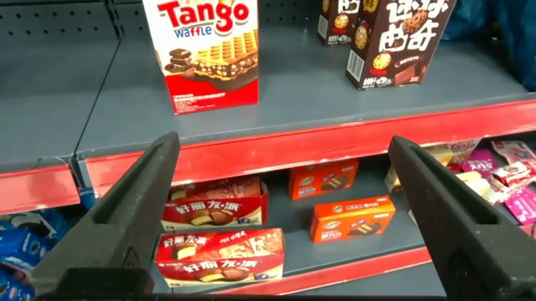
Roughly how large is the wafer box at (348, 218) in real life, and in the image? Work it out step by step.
Real span ~ 17.6 cm
Endpoints: (311, 224), (394, 213)
Span in the image = sqrt((394 - 311)**2 + (224 - 213)**2) = 84 px
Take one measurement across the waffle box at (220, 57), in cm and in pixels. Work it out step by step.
Real span ~ 10.5 cm
Endpoints: (157, 57), (258, 57)
Span in the image = 258 - 157 = 101 px
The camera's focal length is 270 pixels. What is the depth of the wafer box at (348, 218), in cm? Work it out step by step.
Depth = focal length * real span / span in the image = 270 * 17.6 / 84 = 56.6 cm
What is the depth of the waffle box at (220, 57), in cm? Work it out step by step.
Depth = focal length * real span / span in the image = 270 * 10.5 / 101 = 28.1 cm
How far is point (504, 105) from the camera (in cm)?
32.1
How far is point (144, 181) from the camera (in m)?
0.092
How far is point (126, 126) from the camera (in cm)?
29.3
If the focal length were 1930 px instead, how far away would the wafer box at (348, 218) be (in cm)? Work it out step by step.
Depth = focal length * real span / span in the image = 1930 * 17.6 / 84 = 404.4 cm
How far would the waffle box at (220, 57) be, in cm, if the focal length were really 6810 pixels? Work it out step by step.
Depth = focal length * real span / span in the image = 6810 * 10.5 / 101 = 708.0 cm
